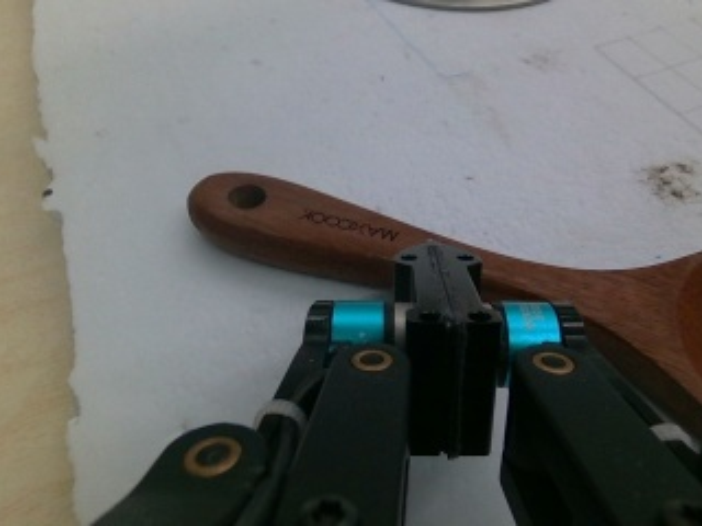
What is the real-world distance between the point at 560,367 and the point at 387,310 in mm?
29

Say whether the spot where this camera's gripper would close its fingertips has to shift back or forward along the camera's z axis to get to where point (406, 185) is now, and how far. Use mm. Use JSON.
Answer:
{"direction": "forward", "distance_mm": 35}

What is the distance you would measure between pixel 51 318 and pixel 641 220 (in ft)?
0.54

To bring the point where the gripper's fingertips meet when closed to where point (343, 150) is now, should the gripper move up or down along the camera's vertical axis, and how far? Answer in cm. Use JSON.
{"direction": "up", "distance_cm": 4.4}

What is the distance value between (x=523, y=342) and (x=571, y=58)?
0.16 meters

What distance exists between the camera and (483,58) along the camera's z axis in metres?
0.19

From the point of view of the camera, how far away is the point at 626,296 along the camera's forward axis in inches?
3.83

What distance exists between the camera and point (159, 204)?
0.14 m

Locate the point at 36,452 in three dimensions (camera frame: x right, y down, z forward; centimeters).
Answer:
(-6.6, 4.0, 10.5)

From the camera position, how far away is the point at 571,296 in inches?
3.86

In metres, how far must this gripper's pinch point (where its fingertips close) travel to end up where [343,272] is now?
0.02

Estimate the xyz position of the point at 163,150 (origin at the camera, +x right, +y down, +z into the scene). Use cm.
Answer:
(-6.0, -3.6, 15.7)

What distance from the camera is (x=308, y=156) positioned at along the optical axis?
0.15 m

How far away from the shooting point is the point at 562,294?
0.322ft

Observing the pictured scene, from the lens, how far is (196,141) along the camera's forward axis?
0.525 ft

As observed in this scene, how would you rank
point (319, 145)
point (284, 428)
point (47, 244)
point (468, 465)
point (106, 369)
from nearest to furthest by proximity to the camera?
point (284, 428) → point (468, 465) → point (106, 369) → point (47, 244) → point (319, 145)

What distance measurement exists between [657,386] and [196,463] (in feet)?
0.27

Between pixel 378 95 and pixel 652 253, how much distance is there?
4.15 inches

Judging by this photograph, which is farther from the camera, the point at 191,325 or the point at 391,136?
the point at 391,136

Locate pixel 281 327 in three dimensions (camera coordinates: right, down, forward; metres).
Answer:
(-0.017, 0.016, 0.120)

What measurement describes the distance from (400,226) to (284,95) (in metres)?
0.09

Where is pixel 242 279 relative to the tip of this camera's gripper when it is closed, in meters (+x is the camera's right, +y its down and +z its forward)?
(-0.047, -0.003, 0.016)

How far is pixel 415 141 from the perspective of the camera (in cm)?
15.9

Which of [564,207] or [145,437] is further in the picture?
[564,207]

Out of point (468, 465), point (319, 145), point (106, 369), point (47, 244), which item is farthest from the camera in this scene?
point (319, 145)

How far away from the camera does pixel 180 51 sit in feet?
0.62
